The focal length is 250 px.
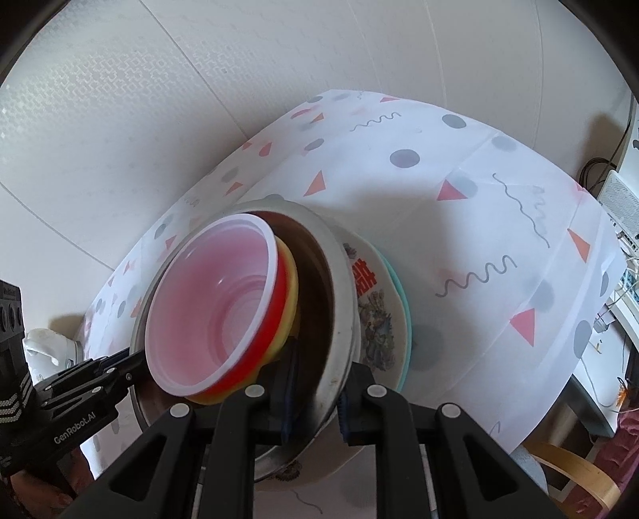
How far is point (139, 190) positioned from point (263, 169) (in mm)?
226

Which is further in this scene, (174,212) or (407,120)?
(174,212)

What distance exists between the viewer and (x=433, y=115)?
0.223 m

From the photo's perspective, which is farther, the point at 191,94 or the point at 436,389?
the point at 191,94

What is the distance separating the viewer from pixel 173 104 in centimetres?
26.2

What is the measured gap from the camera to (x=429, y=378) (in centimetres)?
12.4

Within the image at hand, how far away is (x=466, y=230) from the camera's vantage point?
15.4cm

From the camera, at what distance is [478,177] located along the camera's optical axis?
169mm

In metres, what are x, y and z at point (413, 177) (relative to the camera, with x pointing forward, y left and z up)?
(0.193, -0.087, 0.087)

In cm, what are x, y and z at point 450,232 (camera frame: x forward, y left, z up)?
(15.9, -9.9, 3.2)

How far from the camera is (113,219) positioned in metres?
0.302

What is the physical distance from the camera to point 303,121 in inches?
12.33

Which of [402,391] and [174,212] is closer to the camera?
[402,391]

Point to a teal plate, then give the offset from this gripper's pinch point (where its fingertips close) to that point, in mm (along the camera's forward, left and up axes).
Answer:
(404, 304), offset (-1, -48, 21)

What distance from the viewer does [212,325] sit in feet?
0.416

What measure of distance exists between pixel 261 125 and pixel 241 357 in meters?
0.412

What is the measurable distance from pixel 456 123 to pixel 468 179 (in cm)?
10.0

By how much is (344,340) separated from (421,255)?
0.104 metres
